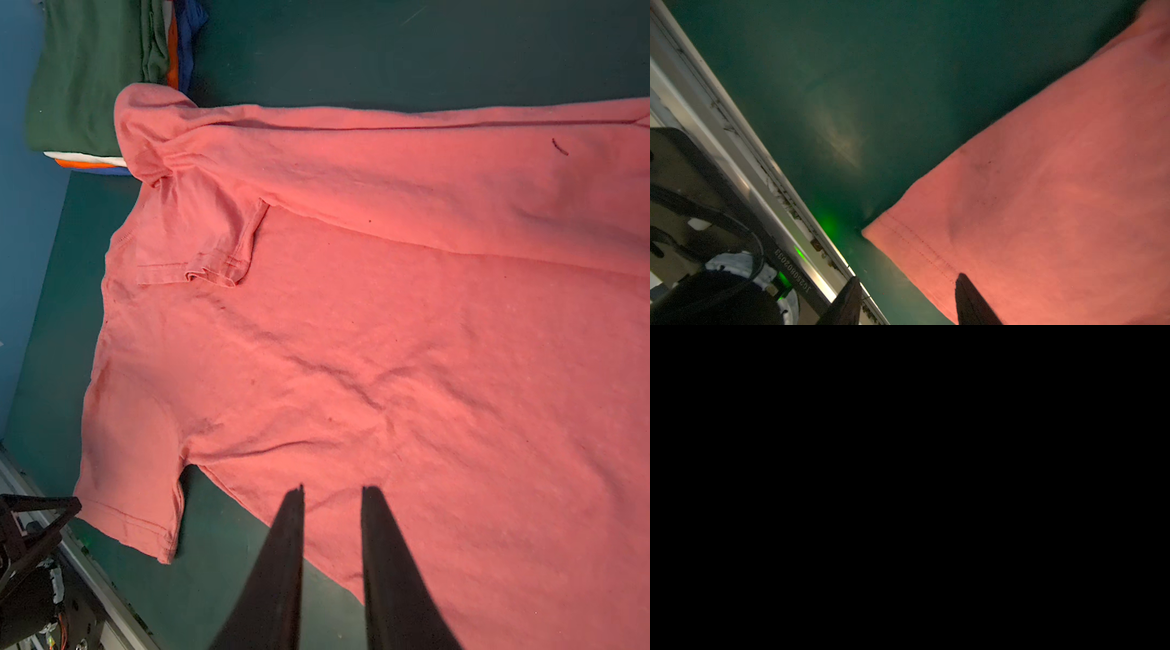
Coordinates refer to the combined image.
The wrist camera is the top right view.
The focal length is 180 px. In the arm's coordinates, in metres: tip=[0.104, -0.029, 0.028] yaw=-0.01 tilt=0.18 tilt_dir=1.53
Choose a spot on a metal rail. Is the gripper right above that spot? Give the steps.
Metal rail: at (762, 169)
Spot straight below the gripper: (906, 242)
Error right in the picture ≈ -0.084 m
Error up in the picture ≈ 0.045 m
Picture right, in the arm's axes = (cos(yaw), sin(yaw)) = (cos(-0.01), sin(-0.01)) = (1.000, -0.010)
Picture up, in the arm's axes = (-sin(yaw), cos(yaw)) = (0.010, 1.000)
Move = error right · picture right + error up · picture up = -0.084 · (1.000, -0.010) + 0.045 · (0.010, 1.000) = (-0.084, 0.046) m
Target = tip + move = (0.104, -0.029) + (-0.084, 0.046) = (0.020, 0.017) m
Distance to move = √((-0.084)² + 0.046²) = 0.096 m
Lined up (within 0.02 m)? 0.096 ≥ 0.02, so no
